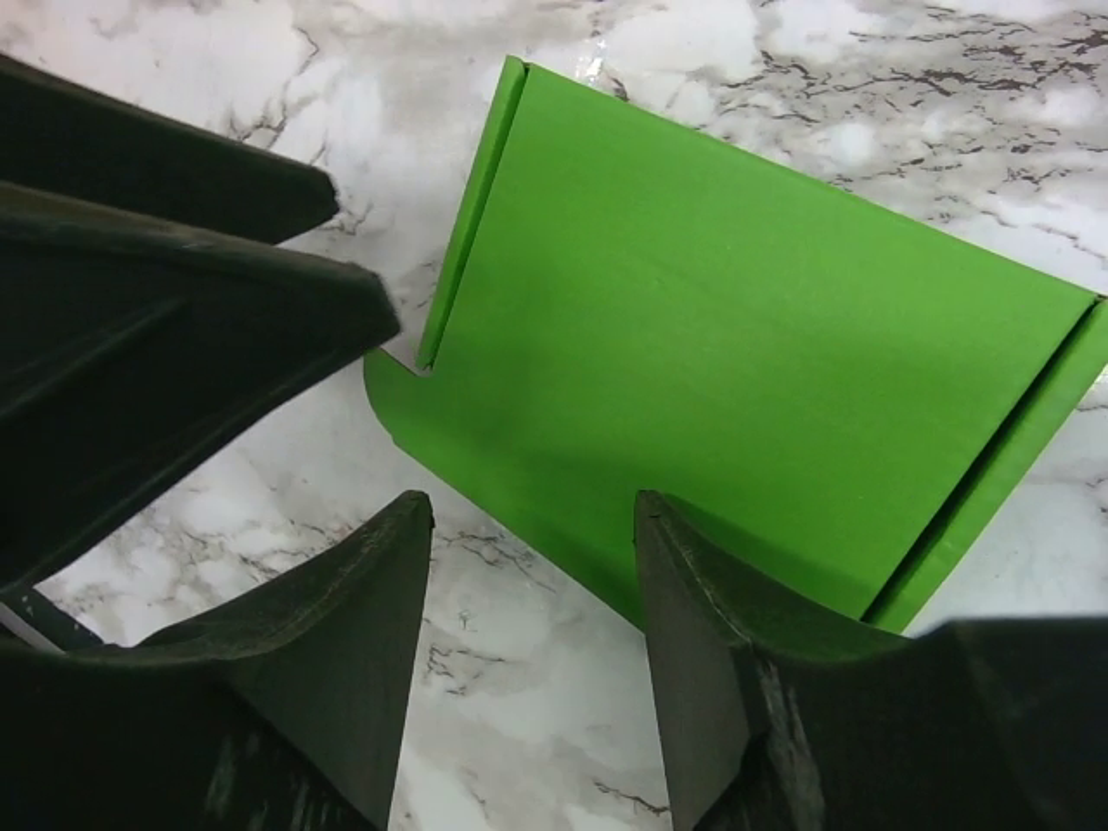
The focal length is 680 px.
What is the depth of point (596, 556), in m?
0.159
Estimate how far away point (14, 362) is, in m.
0.094
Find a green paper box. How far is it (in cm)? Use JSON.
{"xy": [676, 315], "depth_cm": 14.2}
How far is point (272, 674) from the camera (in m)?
0.069
